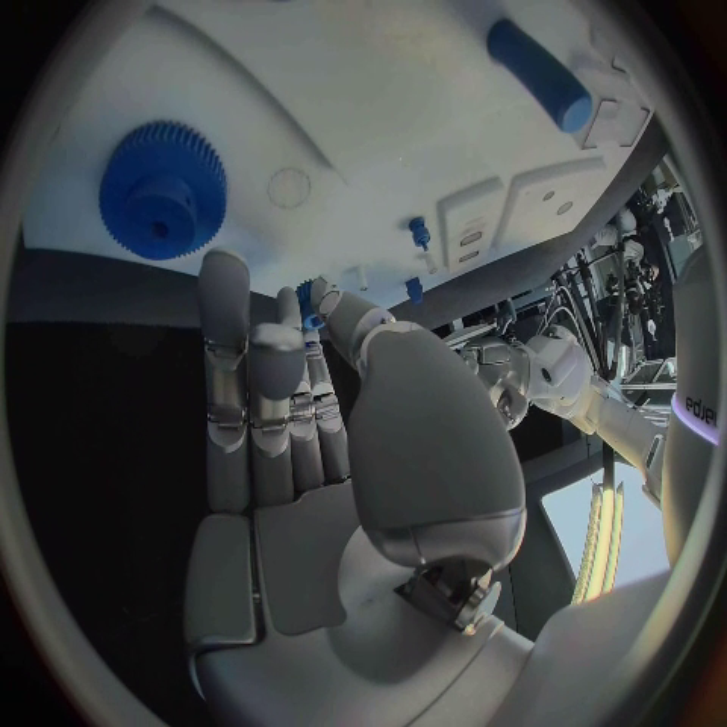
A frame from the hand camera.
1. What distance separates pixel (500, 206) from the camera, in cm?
About 13.1 cm
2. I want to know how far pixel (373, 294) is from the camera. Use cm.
About 25.9 cm
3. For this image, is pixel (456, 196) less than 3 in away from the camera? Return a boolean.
False
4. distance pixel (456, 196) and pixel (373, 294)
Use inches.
About 5.9 in
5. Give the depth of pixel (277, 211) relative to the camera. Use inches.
About 4.0 in
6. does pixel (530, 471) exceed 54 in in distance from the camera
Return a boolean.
True
